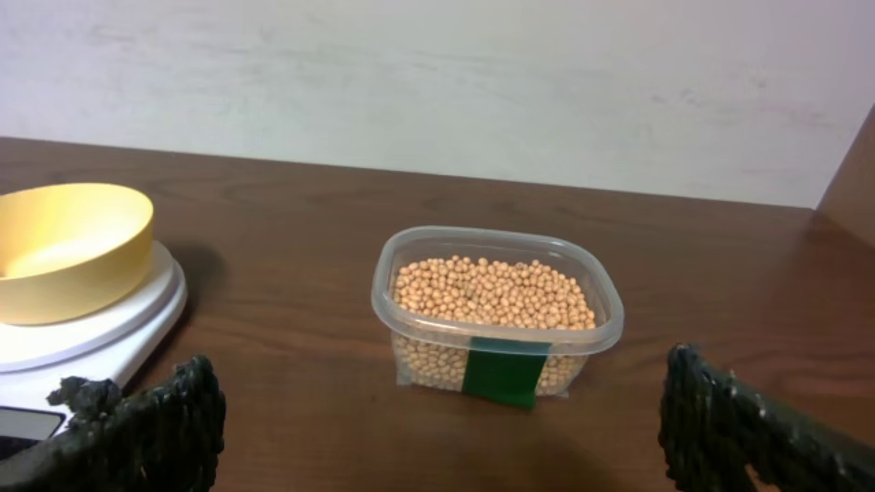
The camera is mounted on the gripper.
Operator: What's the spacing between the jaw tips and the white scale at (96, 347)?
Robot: 27.5cm
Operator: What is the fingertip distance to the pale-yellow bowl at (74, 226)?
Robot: 35.3cm
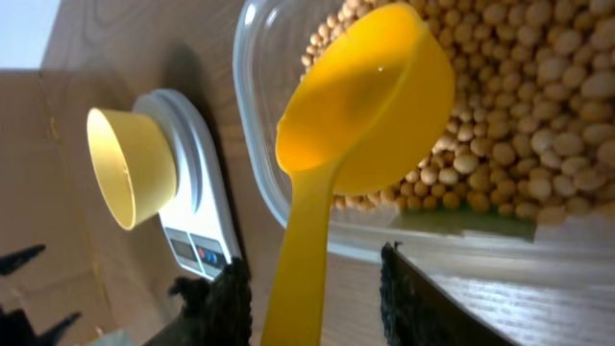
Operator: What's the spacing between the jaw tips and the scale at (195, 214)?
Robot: 25.7cm
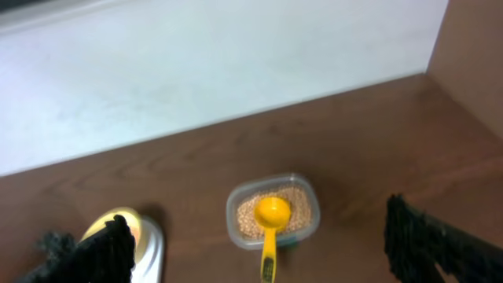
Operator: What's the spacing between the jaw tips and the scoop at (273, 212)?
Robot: 38.4cm
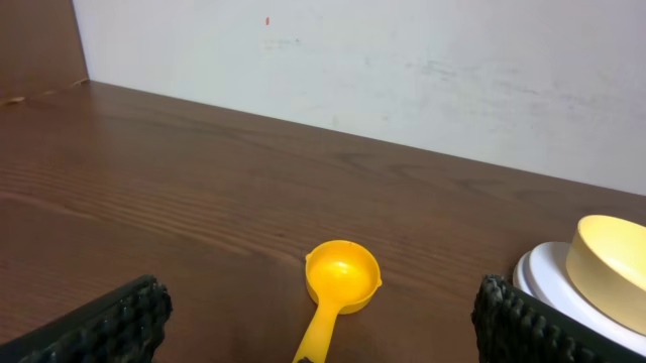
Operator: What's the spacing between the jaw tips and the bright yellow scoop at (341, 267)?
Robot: 22.0cm
